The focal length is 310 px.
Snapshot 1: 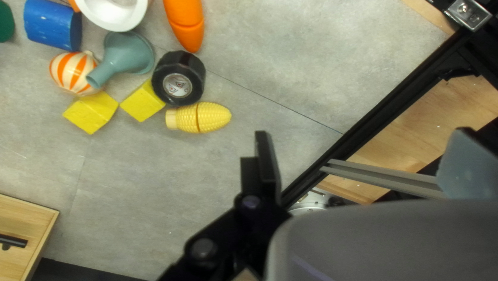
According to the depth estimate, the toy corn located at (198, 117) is 36.1 centimetres from the camera.
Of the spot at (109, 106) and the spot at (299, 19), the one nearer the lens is the spot at (299, 19).
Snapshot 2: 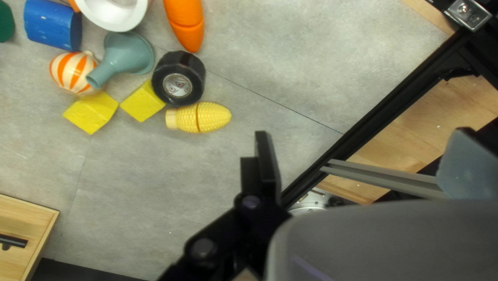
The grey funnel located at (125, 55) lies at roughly 31.8 centimetres from the camera.
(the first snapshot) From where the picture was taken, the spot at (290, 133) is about 42.1 centimetres away.
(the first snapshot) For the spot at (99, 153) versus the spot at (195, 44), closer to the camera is the spot at (195, 44).
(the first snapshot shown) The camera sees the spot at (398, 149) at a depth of 43.0 centimetres.
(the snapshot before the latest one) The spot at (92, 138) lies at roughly 43.1 centimetres from the camera.
